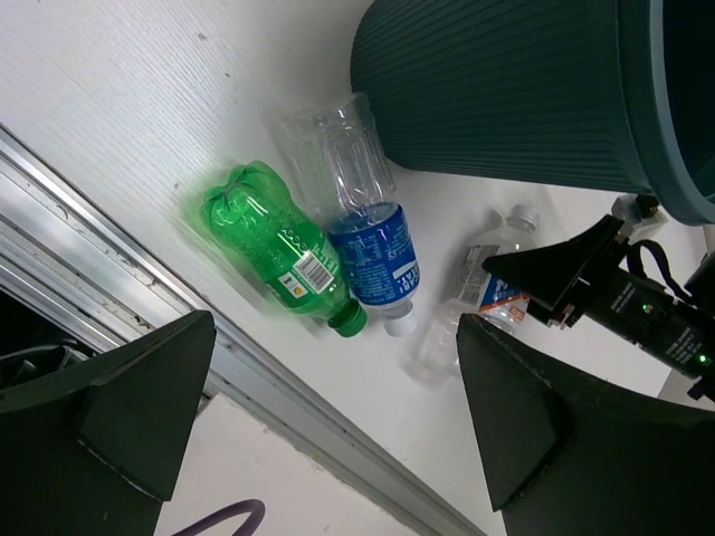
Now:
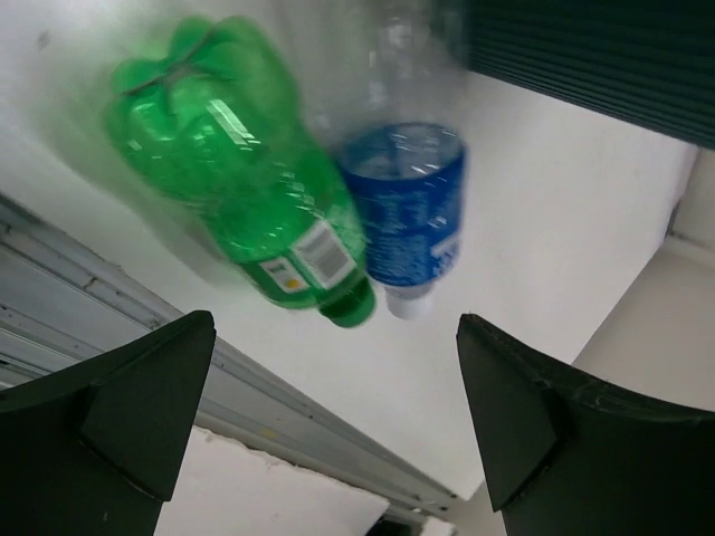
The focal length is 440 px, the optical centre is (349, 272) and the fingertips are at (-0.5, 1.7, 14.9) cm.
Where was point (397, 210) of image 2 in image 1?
[362, 249]
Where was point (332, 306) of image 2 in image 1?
[334, 318]
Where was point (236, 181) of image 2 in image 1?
[260, 232]
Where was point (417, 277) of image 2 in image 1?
[388, 295]
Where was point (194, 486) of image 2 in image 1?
[257, 472]
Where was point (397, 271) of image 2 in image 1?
[374, 292]
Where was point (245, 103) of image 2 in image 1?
[261, 196]
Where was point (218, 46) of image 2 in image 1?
[249, 174]
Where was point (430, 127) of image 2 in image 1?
[377, 204]
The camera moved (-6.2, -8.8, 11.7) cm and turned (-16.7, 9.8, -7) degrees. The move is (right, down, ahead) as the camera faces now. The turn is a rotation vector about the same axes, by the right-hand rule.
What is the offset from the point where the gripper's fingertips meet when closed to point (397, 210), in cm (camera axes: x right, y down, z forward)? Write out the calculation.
Same point in image 1: (362, 249)
Lens distortion: small
Corrected for the turn = (362, 249) rotated by (16.7, -9.8, 7) degrees = (296, 111)
Parallax in x = 296 - 397 = -101 px
Pixels from centre = 296 - 349 = -53 px
Depth = (focal length * move right - pixels from centre * move ahead) / parallax = (440 * (-6.2) - (-53) * 11.7) / (-101) = (-2728 - (-620.1)) / (-101) = -2107.9 / (-101) = 20.9 cm
Right of the camera = (x - centre x) * depth / focal length = (397 - 349) * 20.9 / 440 = 2.3 cm
Down from the camera = (y - centre y) * depth / focal length = (210 - 272) * 20.9 / 440 = -2.9 cm
From the fingertips = (right, down, depth) - fingertips = (2.3, -2.9, 20.9) - (-0.5, 1.7, 14.9) = (2.8, -4.6, 6.0) cm
Would the fingertips close on that exact spot? no
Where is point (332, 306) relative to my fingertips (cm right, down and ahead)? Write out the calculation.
Same point in image 1: (334, 318)
Lens distortion: small
Corrected for the turn = (334, 318) rotated by (16.7, -9.8, 7) degrees = (259, 181)
Parallax in y = 181 - 306 = -125 px
Pixels from centre = 181 - 272 = -91 px
Depth = (focal length * move down - pixels from centre * move ahead) / parallax = (440 * (-8.8) - (-91) * 11.7) / (-125) = (-3872 - (-1064.7)) / (-125) = -2807.3 / (-125) = 22.5 cm
Right of the camera = (x - centre x) * depth / focal length = (332 - 349) * 22.5 / 440 = -0.9 cm
Down from the camera = (y - centre y) * depth / focal length = (306 - 272) * 22.5 / 440 = 1.7 cm
From the fingertips = (right, down, depth) - fingertips = (-0.9, 1.7, 22.5) - (-0.5, 1.7, 14.9) = (-0.4, 0.0, 7.6) cm
Would the fingertips close on that exact spot? no
